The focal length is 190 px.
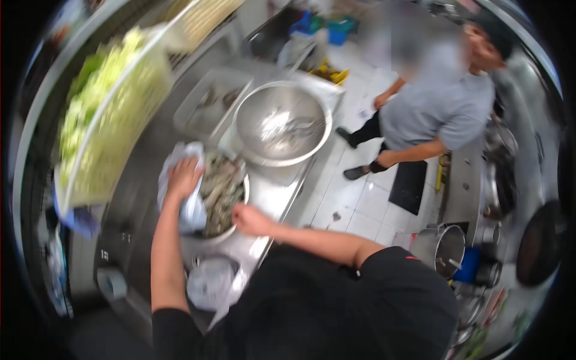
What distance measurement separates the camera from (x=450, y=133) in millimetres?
470

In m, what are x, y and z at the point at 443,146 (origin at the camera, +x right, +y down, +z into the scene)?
(0.591, -0.105, 0.529)

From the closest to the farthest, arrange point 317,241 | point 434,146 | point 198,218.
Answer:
point 317,241
point 198,218
point 434,146

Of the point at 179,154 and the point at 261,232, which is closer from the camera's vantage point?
the point at 261,232

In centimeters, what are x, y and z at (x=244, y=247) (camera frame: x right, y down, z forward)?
(-16.6, 26.2, 60.5)

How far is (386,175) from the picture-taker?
5.185 ft

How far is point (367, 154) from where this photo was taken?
1.62m

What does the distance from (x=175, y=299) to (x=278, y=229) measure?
0.980 ft

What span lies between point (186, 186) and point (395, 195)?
1685mm

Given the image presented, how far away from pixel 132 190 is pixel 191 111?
1.545 feet

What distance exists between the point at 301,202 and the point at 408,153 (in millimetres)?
914

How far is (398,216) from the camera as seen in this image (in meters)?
1.49

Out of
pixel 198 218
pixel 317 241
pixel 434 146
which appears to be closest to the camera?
pixel 317 241

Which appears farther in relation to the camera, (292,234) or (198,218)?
(198,218)

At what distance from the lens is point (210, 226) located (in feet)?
1.71

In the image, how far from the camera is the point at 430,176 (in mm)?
1556

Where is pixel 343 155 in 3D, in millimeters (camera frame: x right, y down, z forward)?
(470, -168, 1612)

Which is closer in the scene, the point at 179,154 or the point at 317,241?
the point at 317,241

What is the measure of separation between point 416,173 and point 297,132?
1528mm

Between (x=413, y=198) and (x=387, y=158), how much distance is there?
1080mm

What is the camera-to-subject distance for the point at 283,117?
743 millimetres

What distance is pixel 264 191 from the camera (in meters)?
0.71

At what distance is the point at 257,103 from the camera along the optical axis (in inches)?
25.43
